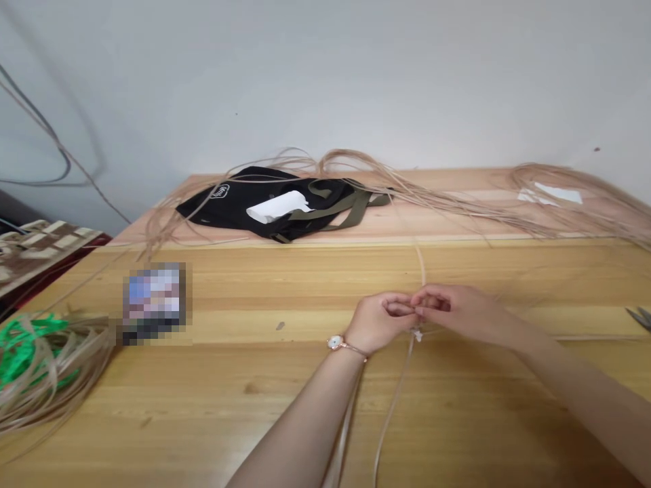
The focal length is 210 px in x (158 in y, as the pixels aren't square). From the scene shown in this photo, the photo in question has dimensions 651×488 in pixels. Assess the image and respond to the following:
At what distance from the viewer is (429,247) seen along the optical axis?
387mm

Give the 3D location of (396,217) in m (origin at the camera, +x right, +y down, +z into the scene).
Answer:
(0.159, -0.077, 0.461)

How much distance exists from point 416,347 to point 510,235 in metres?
0.343

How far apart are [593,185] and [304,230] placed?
0.749 metres

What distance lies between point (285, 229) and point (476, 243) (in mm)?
375

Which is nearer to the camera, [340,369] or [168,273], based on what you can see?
[340,369]

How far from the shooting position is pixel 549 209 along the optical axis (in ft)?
1.377

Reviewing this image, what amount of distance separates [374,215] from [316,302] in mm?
285

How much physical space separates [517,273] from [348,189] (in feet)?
1.428

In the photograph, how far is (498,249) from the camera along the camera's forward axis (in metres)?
0.365

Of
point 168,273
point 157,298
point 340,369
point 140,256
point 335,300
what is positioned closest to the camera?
point 340,369

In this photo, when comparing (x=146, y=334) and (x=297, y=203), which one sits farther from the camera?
(x=297, y=203)

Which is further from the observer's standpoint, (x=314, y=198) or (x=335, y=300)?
(x=314, y=198)

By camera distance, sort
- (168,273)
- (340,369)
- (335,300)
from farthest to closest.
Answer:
(168,273) > (335,300) > (340,369)

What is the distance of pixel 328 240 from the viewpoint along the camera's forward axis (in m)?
0.442

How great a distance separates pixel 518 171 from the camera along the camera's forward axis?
20.98 inches

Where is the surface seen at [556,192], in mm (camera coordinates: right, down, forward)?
(572, -171, 452)

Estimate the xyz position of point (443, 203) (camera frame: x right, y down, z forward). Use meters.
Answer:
(0.281, -0.129, 0.476)

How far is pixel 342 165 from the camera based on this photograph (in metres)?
0.653

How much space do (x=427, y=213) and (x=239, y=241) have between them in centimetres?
41.6

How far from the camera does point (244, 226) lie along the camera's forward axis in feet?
1.655

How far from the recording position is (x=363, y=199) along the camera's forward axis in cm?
52.2

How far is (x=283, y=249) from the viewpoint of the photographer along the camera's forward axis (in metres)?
0.438
